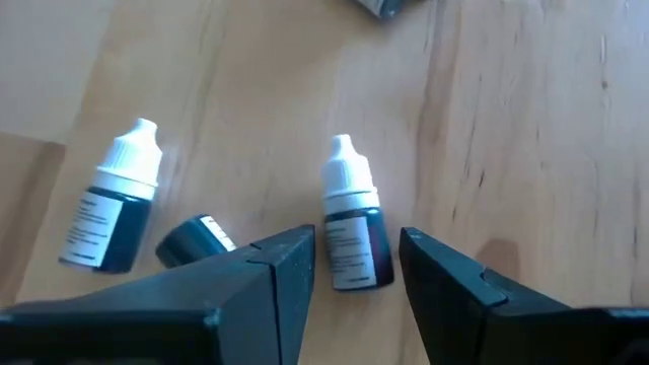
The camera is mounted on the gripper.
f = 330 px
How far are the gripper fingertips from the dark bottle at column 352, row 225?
14 millimeters
